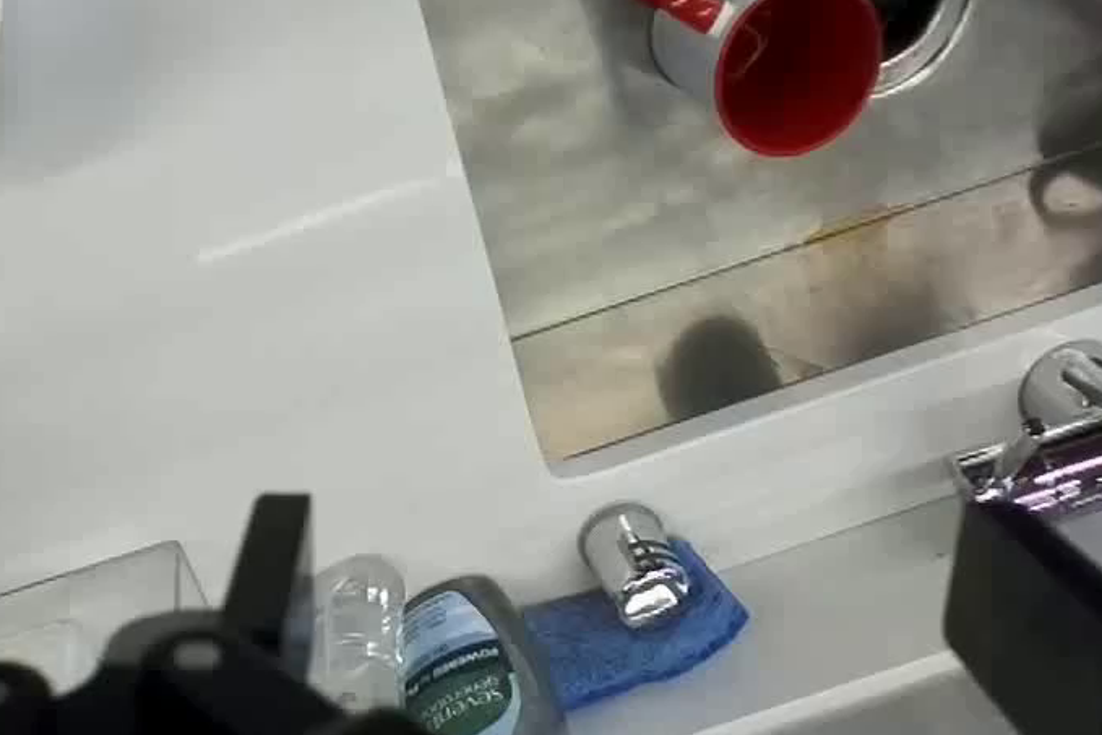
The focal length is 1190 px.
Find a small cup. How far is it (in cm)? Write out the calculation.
Pixel: (787, 78)
Edges: (653, 44), (876, 78)
Size in the image = sqrt((876 - 653)**2 + (78 - 44)**2) = 226 px
Real size ~ 9.5 cm
Depth = focal length * real size / size in the image = 1190 * 9.5 / 226 = 50.0 cm
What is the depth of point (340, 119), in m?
0.506
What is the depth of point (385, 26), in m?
0.490
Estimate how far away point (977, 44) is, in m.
0.564
